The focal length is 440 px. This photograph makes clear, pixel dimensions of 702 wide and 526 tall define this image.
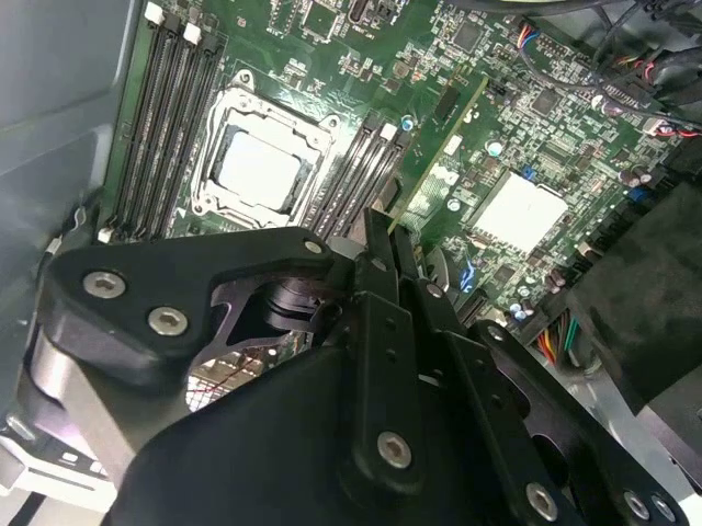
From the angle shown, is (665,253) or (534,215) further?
(534,215)

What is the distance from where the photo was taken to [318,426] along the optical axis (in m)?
0.07

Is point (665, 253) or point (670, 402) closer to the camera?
point (670, 402)

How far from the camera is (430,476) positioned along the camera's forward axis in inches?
2.73

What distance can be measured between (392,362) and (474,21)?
8.37 inches

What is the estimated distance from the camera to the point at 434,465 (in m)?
0.07

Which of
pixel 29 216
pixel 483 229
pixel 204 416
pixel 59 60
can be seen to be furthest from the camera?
pixel 483 229

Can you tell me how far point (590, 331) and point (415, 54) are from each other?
0.620 feet

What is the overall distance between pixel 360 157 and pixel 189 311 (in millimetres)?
208

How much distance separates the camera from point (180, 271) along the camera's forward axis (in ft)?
0.27

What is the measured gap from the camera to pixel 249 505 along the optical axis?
0.05 meters

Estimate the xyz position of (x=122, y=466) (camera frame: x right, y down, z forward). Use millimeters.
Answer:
(-33, 30, 63)

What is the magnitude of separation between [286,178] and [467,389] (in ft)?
0.70

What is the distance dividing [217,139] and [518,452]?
0.24 meters

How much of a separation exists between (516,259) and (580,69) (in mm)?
123

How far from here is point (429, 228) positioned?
11.52 inches

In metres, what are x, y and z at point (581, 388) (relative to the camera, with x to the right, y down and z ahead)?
(0.149, 0.082, 0.276)

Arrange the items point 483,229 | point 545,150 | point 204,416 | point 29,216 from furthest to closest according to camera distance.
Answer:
point 483,229 > point 545,150 > point 29,216 > point 204,416

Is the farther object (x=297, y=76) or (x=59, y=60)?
(x=297, y=76)

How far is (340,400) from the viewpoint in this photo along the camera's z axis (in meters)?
0.07

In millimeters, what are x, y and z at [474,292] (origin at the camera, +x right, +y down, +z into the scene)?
(91, 23, 318)

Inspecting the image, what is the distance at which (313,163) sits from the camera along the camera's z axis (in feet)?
0.88

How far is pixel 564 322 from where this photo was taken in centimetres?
29.1
